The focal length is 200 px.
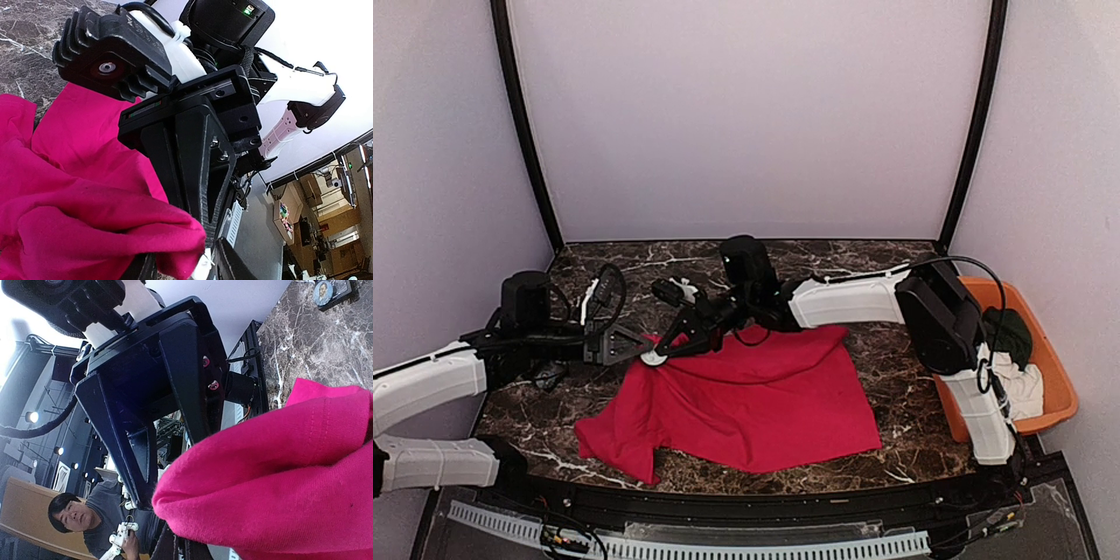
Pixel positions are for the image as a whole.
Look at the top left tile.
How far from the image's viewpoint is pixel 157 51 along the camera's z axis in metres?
0.087

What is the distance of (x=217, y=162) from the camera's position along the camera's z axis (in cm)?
14.3

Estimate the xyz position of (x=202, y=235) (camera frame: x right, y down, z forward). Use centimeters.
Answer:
(1.0, 4.6, 8.9)

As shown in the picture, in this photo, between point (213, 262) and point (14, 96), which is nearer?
point (213, 262)

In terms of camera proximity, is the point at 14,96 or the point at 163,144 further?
the point at 14,96

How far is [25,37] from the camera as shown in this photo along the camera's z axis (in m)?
0.257

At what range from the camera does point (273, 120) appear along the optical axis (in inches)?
29.95

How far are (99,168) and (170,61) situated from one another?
21.6cm

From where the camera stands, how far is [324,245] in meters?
2.737

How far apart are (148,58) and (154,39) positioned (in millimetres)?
20

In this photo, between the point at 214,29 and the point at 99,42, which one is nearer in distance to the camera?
the point at 99,42

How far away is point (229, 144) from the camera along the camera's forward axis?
14.7cm

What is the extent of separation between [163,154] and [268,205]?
2.664 feet

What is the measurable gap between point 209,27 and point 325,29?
2.410ft

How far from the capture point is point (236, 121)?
0.457ft

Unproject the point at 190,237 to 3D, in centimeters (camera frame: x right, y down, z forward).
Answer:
(0.4, 4.5, 8.5)

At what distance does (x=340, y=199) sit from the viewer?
4.090 m
